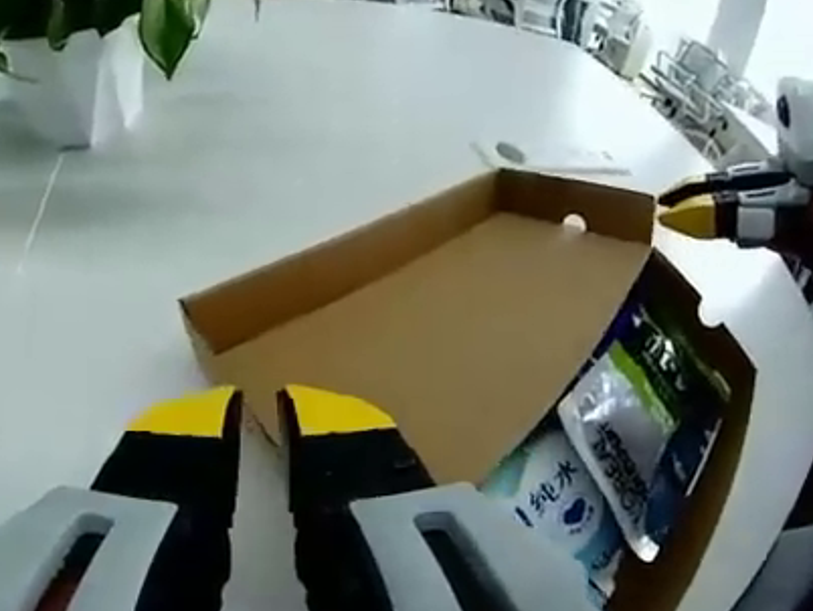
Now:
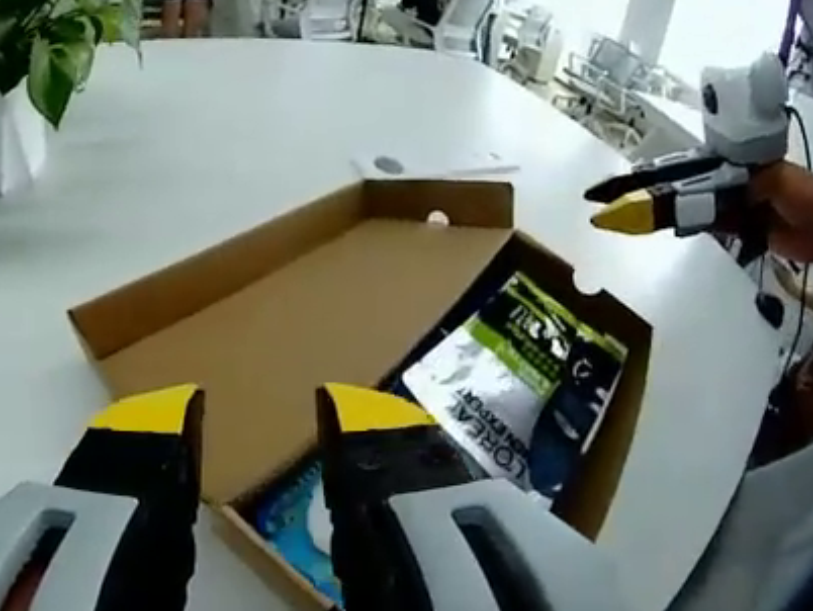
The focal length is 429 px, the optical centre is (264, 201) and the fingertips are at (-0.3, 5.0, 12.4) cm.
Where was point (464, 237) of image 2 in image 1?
[601, 248]
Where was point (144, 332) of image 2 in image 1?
[264, 327]
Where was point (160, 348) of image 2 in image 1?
[280, 346]
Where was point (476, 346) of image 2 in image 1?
[617, 377]
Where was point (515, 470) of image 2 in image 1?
[636, 514]
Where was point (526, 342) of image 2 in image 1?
[658, 375]
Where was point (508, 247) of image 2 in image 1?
[647, 267]
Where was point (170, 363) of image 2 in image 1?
[290, 362]
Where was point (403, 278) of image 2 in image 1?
[544, 289]
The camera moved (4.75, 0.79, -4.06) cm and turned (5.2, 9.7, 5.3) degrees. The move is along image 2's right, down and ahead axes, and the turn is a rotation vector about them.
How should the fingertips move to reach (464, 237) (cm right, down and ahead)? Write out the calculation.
Same point in image 1: (601, 248)
Lens distortion: too large to triangulate
Estimated depth ≈ 31.2 cm
Right of the camera ≈ 15.8 cm
Down from the camera ≈ 2.9 cm
From the fingertips = (right, down, depth) − fingertips = (15.8, 2.9, 31.2) − (-0.3, 5.0, 12.4) = (16.1, -2.1, 18.8) cm
Between the fingers? no
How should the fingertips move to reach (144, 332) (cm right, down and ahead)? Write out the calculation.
Same point in image 1: (264, 327)
Lens distortion: too large to triangulate
Estimated depth ≈ 26.9 cm
Right of the camera ≈ -8.0 cm
Down from the camera ≈ 8.8 cm
From the fingertips = (right, down, depth) − fingertips = (-8.0, 8.8, 26.9) − (-0.3, 5.0, 12.4) = (-7.7, 3.8, 14.5) cm
Between the fingers? no
